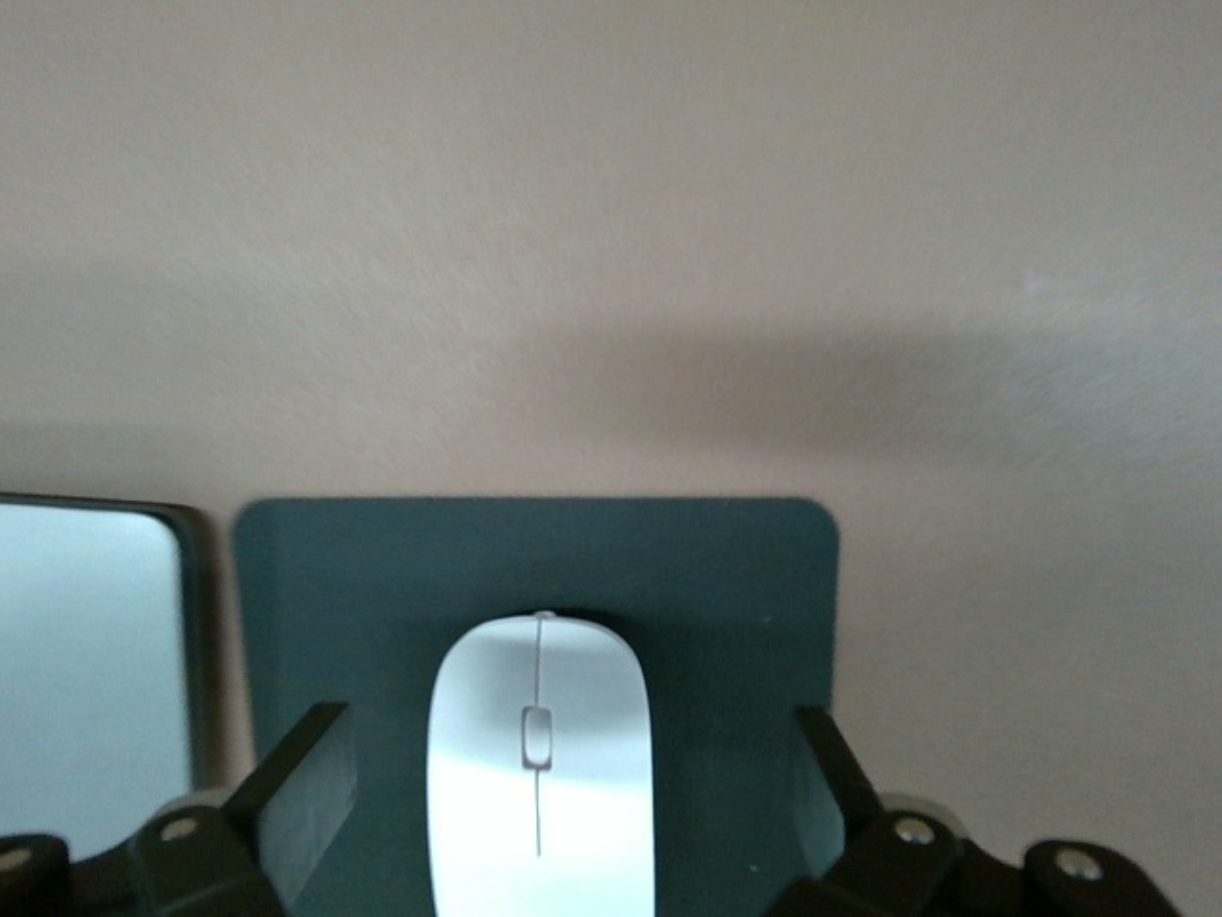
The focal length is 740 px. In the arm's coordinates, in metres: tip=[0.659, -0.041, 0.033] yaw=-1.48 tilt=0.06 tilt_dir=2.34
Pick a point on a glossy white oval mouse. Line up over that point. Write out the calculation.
Glossy white oval mouse: pixel (537, 759)
Spot straight below the gripper: (578, 710)
Gap right in the image ≈ -0.010 m
Gap up in the image ≈ -0.013 m
Image right, in the arm's axes = (cos(yaw), sin(yaw)) = (cos(-1.48), sin(-1.48)) = (0.091, -0.996)
Image up, in the arm's axes = (-sin(yaw), cos(yaw)) = (0.996, 0.091)
Move = gap right × image right + gap up × image up = -0.010 × (0.091, -0.996) + (-0.013) × (0.996, 0.091) = (-0.014, 0.009) m
Goal = tip + move = (0.659, -0.041) + (-0.014, 0.009) = (0.645, -0.032) m
Length of the move = √((-0.014)² + 0.009²) = 0.017 m
Lined up already (within 0.02 m)? 0.017 < 0.02, so yes
